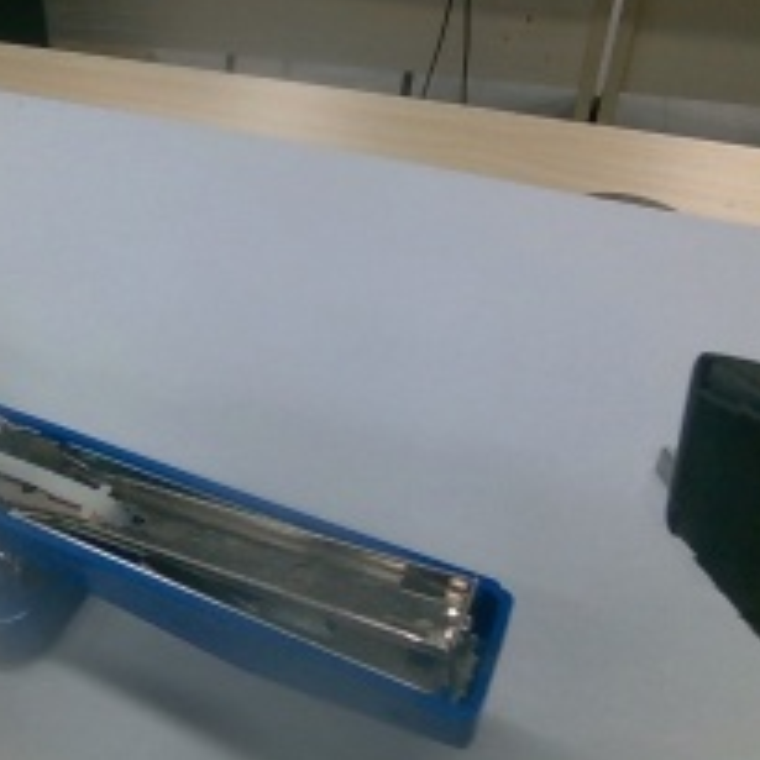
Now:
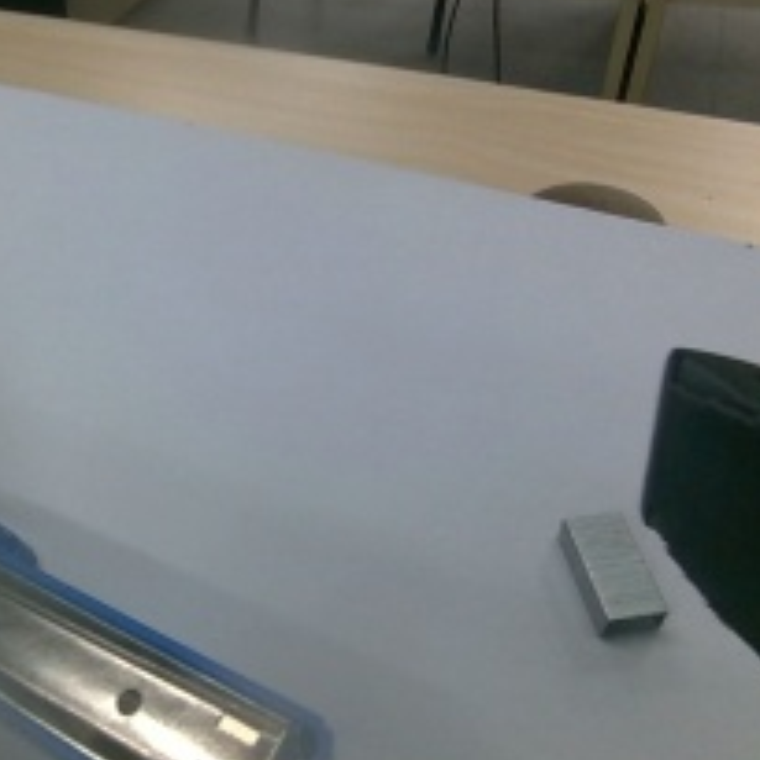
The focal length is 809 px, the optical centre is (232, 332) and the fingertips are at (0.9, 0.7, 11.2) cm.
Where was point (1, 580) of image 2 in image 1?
[142, 478]
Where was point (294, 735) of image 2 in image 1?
[476, 595]
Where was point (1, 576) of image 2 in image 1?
[140, 475]
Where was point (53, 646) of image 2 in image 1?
[209, 534]
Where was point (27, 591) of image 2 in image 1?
[171, 486]
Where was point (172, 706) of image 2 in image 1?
[346, 576]
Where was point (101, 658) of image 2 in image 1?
[261, 540]
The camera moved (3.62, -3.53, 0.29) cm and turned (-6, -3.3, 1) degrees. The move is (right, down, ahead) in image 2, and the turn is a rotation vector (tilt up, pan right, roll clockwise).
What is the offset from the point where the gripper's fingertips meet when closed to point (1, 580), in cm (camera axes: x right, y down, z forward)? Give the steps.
Match in image 1: (142, 478)
Lens distortion: small
With the camera's turn undone = (142, 478) rotated by (6, 3.3, -1) degrees = (192, 392)
Disparity in x = 192 - 1 = 191 px
Pixels from centre = 192 - 232 = -40 px
Depth = (focal length × move right - pixels from centre × move ahead) / disparity = (809 × 3.62 - (-40) × 0.29) / 191 = (2928.58 - (-11.6)) / 191 = 2940.18 / 191 = 15.4 cm
Right of the camera = (x - centre x) × depth / focal length = (1 - 232) × 15.4 / 809 = -4.4 cm
Down from the camera = (y - centre y) × depth / focal length = (580 - 332) × 15.4 / 809 = 4.7 cm
From the fingertips = (right, down, depth) - fingertips = (-4.4, 4.7, 15.4) - (0.9, 0.7, 11.2) = (-5.3, 4.0, 4.2) cm
Between the fingers? no
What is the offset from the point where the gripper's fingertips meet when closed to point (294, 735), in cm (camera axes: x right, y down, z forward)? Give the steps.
Match in image 1: (476, 595)
Lens distortion: small
With the camera's turn undone = (476, 595) rotated by (6, 3.3, -1) degrees = (524, 504)
Disparity in y = 504 - 735 = -231 px
Pixels from centre = 504 - 332 = 172 px
Depth = (focal length × move down - pixels from centre × move ahead) / disparity = (809 × (-3.53) - 172 × 0.29) / (-231) = (-2855.77 - 49.88) / (-231) = -2905.65 / (-231) = 12.6 cm
Right of the camera = (x - centre x) × depth / focal length = (294 - 232) × 12.6 / 809 = 1.0 cm
Down from the camera = (y - centre y) × depth / focal length = (735 - 332) × 12.6 / 809 = 6.3 cm
From the fingertips = (right, down, depth) - fingertips = (1.0, 6.3, 12.6) - (0.9, 0.7, 11.2) = (0.1, 5.6, 1.4) cm
Between the fingers? no
